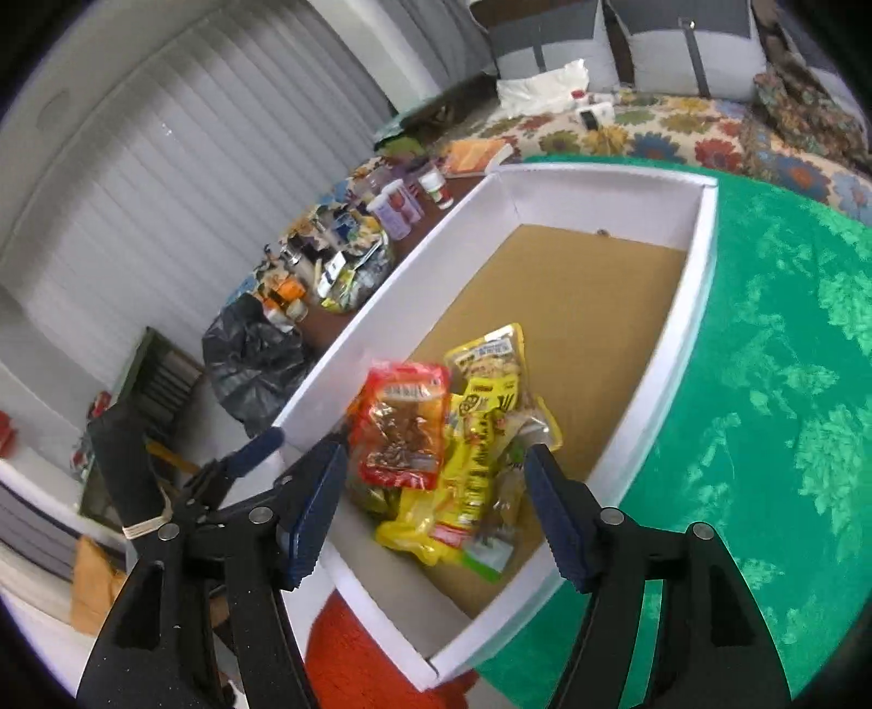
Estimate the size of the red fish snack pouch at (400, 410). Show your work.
Real size ~ 11.7 cm
Opposite edges: (393, 486), (406, 362)
Apparent size = sqrt((406 - 393)**2 + (486 - 362)**2) = 125 px
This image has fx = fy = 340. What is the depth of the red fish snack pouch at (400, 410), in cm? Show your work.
Depth = focal length * real size / apparent size = 340 * 11.7 / 125 = 31.8 cm
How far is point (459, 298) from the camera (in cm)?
45.9
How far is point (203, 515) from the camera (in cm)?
17.1
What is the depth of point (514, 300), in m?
0.403
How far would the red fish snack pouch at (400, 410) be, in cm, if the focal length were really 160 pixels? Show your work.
Depth = focal length * real size / apparent size = 160 * 11.7 / 125 = 15.0 cm
